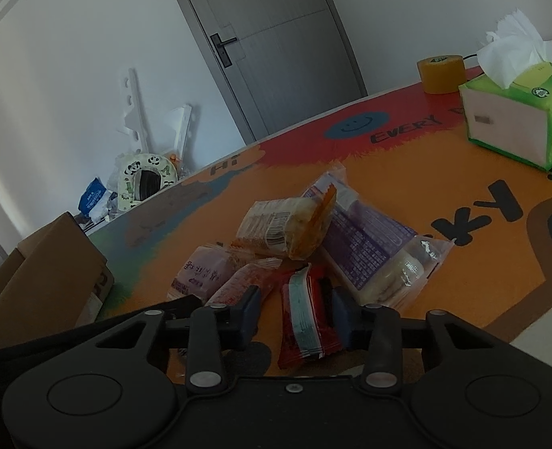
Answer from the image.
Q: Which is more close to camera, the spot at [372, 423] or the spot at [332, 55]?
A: The spot at [372, 423].
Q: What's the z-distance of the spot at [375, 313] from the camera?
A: 9.0 cm.
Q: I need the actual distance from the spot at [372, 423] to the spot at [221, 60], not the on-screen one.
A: 189.6 cm.
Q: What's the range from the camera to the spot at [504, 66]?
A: 16.4 cm.
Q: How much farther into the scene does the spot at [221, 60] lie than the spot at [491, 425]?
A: 156.4 cm.
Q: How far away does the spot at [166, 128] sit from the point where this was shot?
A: 175.0 cm.
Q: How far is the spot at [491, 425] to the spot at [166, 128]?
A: 197.8 cm.
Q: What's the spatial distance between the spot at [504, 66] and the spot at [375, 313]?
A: 23.2 cm.
